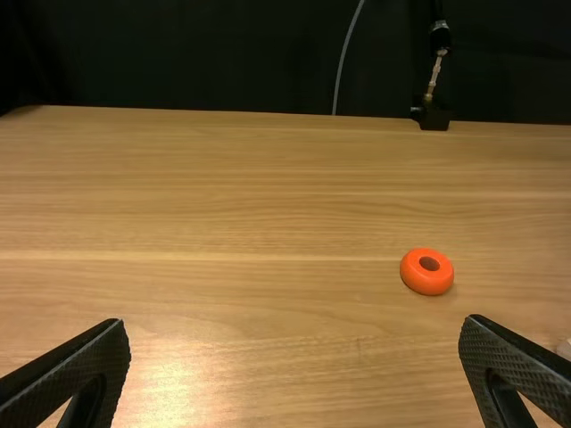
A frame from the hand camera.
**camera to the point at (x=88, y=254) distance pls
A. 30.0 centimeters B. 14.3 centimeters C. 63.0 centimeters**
A.

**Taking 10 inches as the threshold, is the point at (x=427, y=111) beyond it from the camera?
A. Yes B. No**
A.

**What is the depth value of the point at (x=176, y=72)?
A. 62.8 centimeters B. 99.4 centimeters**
A.

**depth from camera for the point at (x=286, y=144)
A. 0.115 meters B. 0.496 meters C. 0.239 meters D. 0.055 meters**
B.

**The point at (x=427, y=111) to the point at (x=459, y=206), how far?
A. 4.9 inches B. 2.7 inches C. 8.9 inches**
C.

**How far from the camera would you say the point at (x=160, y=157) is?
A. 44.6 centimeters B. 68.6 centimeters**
A.

